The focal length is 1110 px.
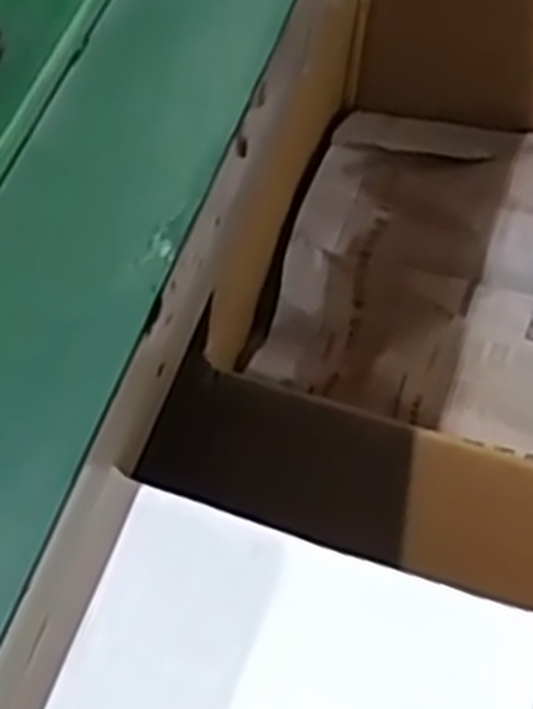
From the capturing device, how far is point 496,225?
0.79 meters

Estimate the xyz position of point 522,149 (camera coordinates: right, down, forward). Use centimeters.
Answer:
(19.8, -15.8, 86.2)

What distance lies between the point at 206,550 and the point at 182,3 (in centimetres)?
16.3

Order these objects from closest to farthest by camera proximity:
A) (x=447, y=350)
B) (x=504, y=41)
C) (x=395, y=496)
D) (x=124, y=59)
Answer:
(x=124, y=59) < (x=395, y=496) < (x=447, y=350) < (x=504, y=41)

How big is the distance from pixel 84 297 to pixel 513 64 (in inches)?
25.66

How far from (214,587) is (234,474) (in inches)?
15.64

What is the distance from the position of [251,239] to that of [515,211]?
194 millimetres

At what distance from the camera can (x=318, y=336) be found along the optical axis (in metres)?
0.80

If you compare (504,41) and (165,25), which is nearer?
(165,25)

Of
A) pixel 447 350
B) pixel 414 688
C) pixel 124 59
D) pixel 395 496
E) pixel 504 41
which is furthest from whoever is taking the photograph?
pixel 504 41

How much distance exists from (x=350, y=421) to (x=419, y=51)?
34.9 centimetres

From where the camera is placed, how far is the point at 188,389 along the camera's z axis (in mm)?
656

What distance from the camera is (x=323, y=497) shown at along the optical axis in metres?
0.67

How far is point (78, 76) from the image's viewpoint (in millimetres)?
318

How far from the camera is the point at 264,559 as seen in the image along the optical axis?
279mm

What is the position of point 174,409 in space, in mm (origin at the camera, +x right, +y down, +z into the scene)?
(-55, 33, 663)

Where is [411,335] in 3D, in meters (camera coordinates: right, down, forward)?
(0.100, -0.013, 0.766)

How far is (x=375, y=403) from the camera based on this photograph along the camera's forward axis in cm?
74.5

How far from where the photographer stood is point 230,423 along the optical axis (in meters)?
0.66

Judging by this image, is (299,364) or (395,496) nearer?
(395,496)

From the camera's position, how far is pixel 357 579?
28.0 centimetres

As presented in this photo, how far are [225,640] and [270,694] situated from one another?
1.7 cm

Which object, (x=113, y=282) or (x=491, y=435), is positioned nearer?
(x=113, y=282)
